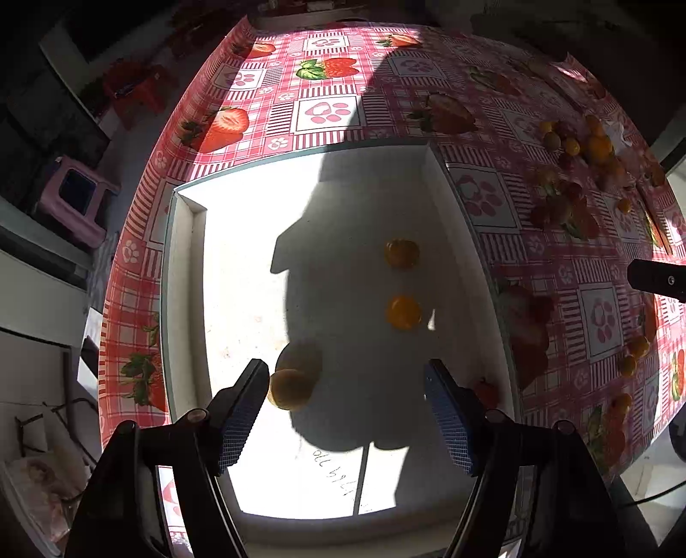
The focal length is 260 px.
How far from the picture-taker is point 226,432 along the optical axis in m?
0.068

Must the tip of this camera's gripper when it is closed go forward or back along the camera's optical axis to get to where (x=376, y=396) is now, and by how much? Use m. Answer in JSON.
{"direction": "forward", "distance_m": 0.025}

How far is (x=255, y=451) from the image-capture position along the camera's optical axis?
0.148 metres

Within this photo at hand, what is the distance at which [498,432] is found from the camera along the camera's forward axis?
0.063 m

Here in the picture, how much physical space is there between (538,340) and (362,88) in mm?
318

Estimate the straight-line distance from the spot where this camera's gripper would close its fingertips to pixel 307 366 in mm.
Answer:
42

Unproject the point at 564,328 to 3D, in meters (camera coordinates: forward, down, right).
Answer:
(0.164, 0.029, 0.183)

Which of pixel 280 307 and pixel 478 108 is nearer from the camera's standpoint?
pixel 280 307

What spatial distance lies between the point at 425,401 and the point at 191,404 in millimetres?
158

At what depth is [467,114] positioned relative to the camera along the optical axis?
23.0 cm

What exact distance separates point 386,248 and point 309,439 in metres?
0.133

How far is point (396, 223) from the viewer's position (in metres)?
0.188

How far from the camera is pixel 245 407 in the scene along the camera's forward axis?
0.086 meters

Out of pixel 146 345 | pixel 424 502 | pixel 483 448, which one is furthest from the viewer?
pixel 146 345

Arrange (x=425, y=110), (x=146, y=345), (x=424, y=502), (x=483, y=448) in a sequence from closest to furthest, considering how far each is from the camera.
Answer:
(x=483, y=448) → (x=424, y=502) → (x=146, y=345) → (x=425, y=110)

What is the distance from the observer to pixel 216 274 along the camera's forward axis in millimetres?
183

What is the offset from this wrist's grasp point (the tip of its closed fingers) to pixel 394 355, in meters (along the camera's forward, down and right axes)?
(0.032, 0.005, 0.031)

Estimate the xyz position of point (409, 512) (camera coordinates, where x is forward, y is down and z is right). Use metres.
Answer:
(0.132, 0.151, 0.044)

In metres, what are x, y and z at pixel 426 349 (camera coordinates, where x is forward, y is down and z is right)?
(0.163, 0.036, 0.052)

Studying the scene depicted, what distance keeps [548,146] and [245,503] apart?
1.514 feet

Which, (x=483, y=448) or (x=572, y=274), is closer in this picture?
(x=483, y=448)

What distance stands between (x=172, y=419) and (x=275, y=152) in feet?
0.764

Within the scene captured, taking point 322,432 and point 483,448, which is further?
point 322,432

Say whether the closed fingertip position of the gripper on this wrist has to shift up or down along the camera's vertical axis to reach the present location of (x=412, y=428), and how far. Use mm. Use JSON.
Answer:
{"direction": "down", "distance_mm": 51}

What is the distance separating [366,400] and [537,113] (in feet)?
1.401

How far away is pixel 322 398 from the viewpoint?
157mm

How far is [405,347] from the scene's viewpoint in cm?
16.3
